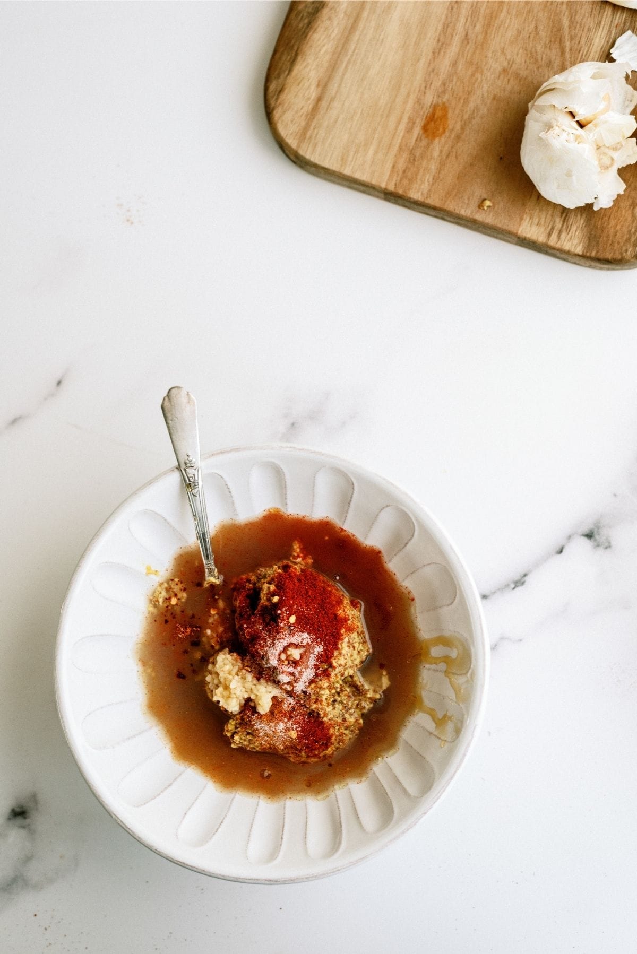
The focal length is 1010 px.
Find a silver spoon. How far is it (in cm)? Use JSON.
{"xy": [190, 467], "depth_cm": 48.2}
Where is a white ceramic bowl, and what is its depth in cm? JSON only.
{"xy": [143, 748], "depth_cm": 51.2}
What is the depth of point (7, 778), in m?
0.55
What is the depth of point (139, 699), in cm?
52.0
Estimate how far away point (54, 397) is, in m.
0.56
